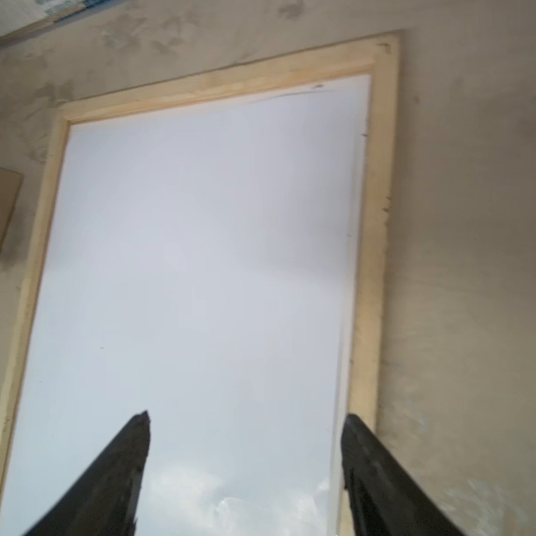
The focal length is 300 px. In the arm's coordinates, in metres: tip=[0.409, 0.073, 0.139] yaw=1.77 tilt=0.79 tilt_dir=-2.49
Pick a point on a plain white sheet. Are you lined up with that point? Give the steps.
Plain white sheet: pixel (194, 313)
Where the gripper would land if lowered vertically: (312, 383)
Gap right in the picture ≈ -0.093 m
Gap up in the picture ≈ 0.046 m
Picture right, in the arm's axes = (cos(yaw), sin(yaw)) = (cos(1.77), sin(1.77)) = (-0.198, 0.980)
Picture up, in the arm's axes = (-sin(yaw), cos(yaw)) = (-0.980, -0.198)
Move = gap right × picture right + gap up × picture up = -0.093 × (-0.198, 0.980) + 0.046 × (-0.980, -0.198) = (-0.027, -0.100) m
New position = tip + move = (0.409, 0.073) + (-0.027, -0.100) = (0.382, -0.027) m
Length of the move = √((-0.027)² + (-0.100)²) = 0.104 m
Lined up (within 0.02 m)? 0.104 ≥ 0.02, so no
